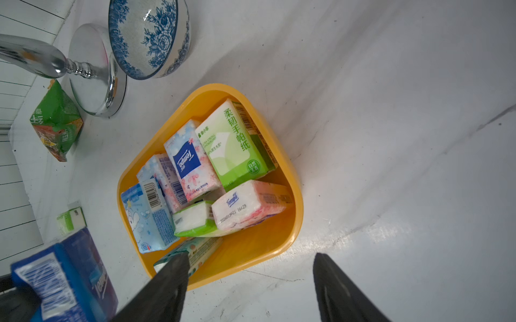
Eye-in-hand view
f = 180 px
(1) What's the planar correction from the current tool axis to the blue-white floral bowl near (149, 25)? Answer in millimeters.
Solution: The sideways and vertical offset from the gripper's axis to the blue-white floral bowl near (149, 25) is 143mm to the left and 134mm up.
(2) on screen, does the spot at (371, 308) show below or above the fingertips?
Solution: The spot at (371, 308) appears below the fingertips in the picture.
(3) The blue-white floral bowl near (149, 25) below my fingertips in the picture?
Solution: No.
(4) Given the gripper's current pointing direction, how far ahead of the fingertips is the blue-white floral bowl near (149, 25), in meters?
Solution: 0.238m along the approach axis.
